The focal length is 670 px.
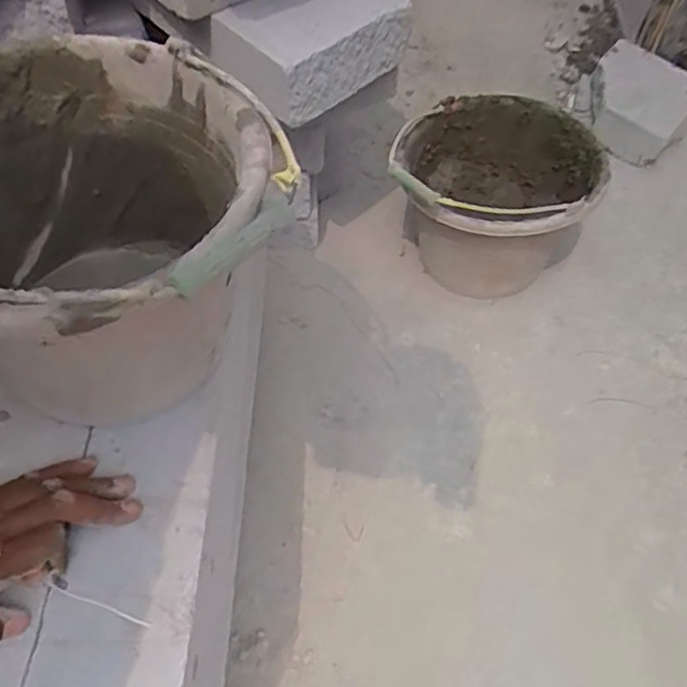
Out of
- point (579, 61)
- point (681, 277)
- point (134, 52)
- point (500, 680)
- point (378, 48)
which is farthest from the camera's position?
point (579, 61)

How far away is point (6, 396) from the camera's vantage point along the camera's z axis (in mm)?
535

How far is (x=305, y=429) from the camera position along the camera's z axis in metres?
0.84

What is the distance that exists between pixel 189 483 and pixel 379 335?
1.511 feet

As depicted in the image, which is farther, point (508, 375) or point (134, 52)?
point (508, 375)

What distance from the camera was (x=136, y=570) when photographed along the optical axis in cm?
46.4

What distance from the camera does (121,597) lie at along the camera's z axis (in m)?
0.45

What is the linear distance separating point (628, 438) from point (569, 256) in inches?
10.99

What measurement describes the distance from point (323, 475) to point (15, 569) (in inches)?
16.52

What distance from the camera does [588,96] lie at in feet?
3.77

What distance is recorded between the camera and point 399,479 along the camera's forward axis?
0.81 metres

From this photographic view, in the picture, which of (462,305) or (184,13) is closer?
(184,13)

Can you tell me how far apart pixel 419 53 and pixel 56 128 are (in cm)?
90.9

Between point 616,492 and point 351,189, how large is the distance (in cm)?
61.3

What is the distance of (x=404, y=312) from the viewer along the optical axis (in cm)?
93.6

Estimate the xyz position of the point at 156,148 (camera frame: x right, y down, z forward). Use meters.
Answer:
(-0.150, -0.157, 0.536)

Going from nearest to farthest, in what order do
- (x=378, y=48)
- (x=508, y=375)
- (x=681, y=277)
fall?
(x=378, y=48), (x=508, y=375), (x=681, y=277)

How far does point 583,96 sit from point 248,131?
2.998 feet

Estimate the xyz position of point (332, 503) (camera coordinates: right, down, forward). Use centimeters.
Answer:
(-1.3, 18.8, 78.5)

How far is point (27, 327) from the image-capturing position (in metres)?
0.35

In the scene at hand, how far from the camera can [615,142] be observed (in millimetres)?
1066

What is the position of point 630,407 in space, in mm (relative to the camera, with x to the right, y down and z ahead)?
(368, 82, 857)

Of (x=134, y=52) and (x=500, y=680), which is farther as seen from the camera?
(x=500, y=680)
